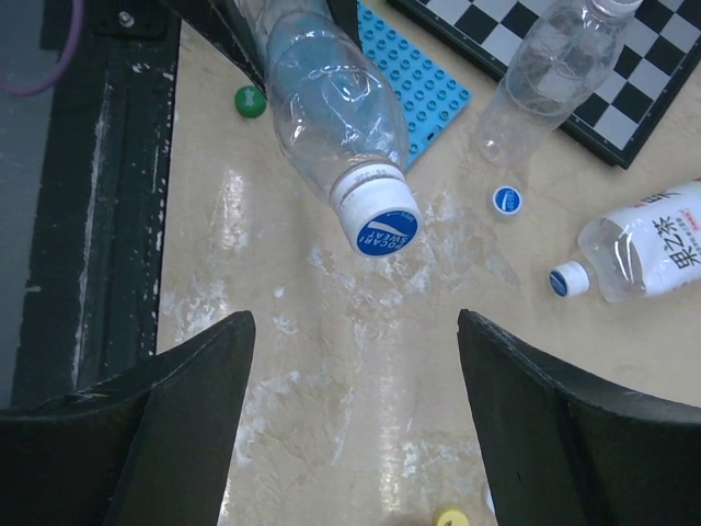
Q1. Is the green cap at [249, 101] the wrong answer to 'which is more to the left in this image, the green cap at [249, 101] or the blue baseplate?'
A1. no

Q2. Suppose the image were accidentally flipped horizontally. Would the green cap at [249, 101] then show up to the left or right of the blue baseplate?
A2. right

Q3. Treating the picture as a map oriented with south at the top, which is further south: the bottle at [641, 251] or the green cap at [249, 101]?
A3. the green cap

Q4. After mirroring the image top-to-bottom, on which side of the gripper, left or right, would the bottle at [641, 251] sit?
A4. right

